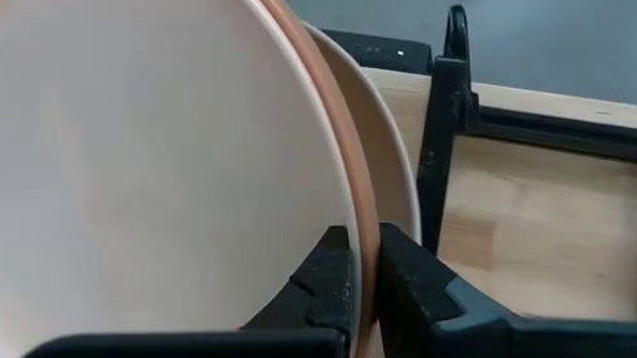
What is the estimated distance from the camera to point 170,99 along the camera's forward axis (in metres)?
0.12

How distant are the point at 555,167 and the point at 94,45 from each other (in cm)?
30.4

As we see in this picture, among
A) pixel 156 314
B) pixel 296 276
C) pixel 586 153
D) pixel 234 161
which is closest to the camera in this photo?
pixel 296 276

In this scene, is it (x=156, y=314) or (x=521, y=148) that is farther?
(x=521, y=148)

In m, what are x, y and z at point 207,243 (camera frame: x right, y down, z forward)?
(-0.035, 0.020, 0.133)

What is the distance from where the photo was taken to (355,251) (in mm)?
90

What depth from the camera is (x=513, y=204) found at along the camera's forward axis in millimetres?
311

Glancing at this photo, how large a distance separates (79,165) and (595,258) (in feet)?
1.05

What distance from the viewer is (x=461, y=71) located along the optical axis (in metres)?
0.30

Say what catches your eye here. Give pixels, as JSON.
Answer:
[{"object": "cream-beige plate", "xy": [402, 178]}]

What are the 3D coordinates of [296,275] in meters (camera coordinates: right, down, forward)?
(-0.004, 0.017, 0.076)

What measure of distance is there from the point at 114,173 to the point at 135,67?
0.04 meters

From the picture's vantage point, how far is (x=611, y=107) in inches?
11.78

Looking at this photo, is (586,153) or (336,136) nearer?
(336,136)

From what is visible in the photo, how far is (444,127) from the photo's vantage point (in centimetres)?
30.4

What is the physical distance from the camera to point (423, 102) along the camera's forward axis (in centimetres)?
31.8

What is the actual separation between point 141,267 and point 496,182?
259 mm

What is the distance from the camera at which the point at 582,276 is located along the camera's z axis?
295 mm
